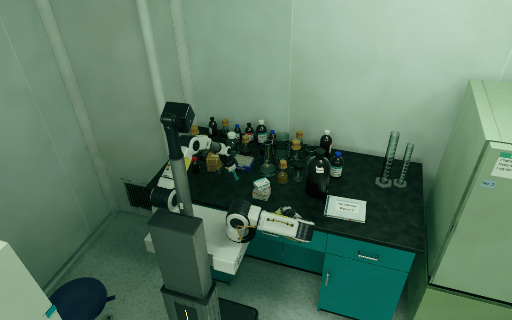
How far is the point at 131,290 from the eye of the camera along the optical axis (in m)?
2.661

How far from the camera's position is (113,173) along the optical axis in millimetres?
2988

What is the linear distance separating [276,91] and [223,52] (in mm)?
427

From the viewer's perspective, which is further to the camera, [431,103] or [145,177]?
[145,177]

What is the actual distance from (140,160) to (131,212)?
2.150ft

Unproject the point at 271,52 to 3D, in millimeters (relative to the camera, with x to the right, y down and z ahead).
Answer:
(96, -668, 2327)

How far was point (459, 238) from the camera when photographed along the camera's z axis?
5.911 feet

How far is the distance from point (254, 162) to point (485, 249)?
1.367 meters

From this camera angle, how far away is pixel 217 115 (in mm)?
2748

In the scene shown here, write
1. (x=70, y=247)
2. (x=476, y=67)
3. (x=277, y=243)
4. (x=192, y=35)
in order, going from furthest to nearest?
(x=70, y=247) → (x=277, y=243) → (x=192, y=35) → (x=476, y=67)

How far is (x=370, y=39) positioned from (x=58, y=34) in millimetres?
1893

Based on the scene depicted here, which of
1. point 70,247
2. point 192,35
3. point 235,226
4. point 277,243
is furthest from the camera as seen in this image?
point 70,247

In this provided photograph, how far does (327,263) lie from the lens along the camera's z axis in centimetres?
216.5

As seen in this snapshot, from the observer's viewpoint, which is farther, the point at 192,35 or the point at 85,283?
the point at 192,35

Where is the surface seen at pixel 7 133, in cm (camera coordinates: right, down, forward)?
(-144.1, -15.4, 217.0)

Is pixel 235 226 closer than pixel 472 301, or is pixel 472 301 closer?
pixel 235 226

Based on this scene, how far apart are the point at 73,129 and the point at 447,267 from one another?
251.6 centimetres

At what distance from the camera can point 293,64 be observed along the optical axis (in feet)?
7.633

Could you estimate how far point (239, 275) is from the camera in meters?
2.743

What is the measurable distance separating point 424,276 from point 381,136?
0.881 meters

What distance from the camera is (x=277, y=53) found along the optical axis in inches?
91.26

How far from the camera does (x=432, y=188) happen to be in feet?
7.906

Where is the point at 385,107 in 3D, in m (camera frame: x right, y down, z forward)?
(0.795, -0.322, 2.298)
